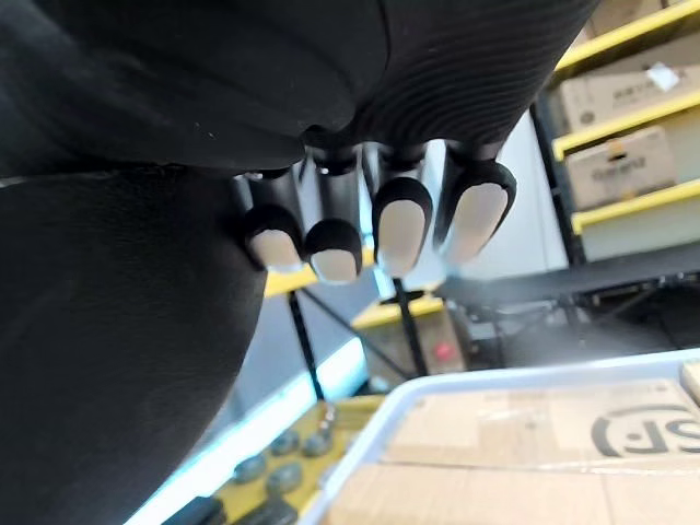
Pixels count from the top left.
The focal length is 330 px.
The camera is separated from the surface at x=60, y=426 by 58mm.
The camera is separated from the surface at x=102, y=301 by 61mm.
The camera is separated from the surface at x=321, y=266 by 111mm.
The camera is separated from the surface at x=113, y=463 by 66mm.
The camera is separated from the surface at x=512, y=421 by 295mm.
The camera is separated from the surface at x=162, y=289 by 70mm.
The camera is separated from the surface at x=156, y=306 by 69mm.
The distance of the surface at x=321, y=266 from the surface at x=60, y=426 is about 74mm.
